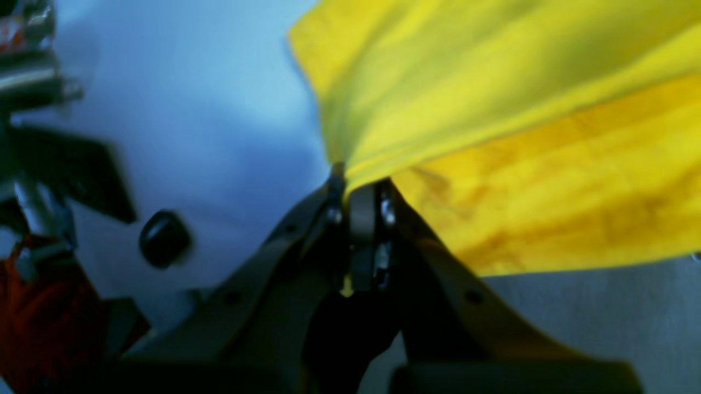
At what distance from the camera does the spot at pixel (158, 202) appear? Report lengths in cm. 42 cm
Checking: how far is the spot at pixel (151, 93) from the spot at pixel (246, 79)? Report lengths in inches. 6 in
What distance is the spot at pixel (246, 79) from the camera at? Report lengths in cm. 28 cm
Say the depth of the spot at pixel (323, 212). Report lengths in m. 0.09 m
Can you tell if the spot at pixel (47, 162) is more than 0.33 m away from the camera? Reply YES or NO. YES
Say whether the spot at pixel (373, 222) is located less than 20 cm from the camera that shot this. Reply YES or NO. YES
